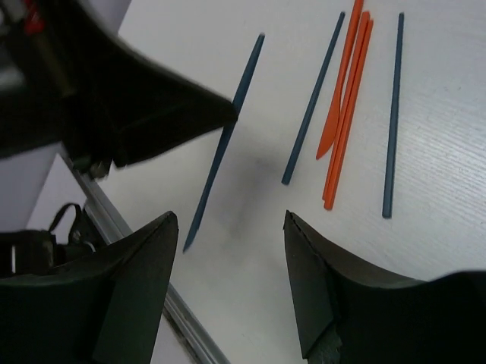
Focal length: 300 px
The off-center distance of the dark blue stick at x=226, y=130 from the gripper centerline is 0.006 meters left.
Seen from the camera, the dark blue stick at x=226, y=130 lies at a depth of 0.210 meters.
